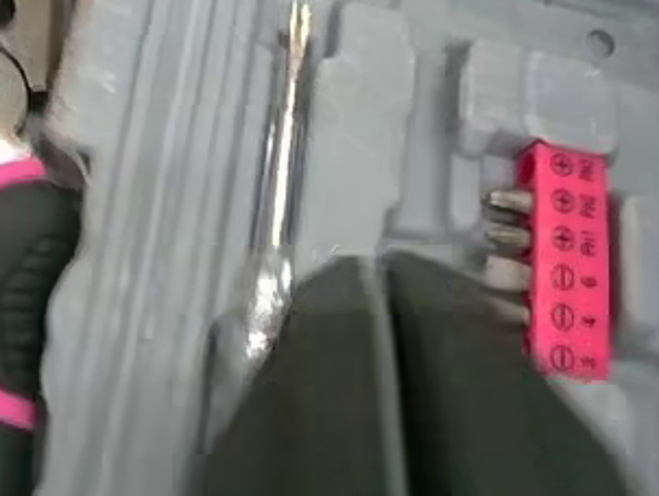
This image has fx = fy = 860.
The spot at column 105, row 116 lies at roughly 150 millimetres from the camera.
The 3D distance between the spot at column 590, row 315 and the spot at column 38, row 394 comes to 99 millimetres.
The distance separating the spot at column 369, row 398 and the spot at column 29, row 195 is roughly 94 millimetres.
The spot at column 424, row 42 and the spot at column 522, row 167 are 34 millimetres apart.
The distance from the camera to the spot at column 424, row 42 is 181 millimetres.
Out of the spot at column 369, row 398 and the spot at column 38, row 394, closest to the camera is the spot at column 369, row 398.
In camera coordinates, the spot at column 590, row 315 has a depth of 161 millimetres.
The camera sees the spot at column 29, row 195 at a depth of 141 millimetres.
